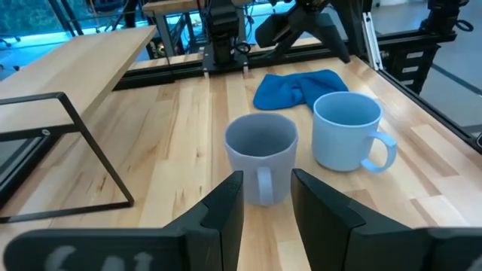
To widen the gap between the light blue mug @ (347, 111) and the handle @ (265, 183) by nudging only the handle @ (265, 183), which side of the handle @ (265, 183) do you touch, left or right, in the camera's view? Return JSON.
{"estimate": "right"}

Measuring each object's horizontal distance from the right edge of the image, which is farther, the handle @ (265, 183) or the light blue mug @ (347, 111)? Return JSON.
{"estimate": "the handle"}

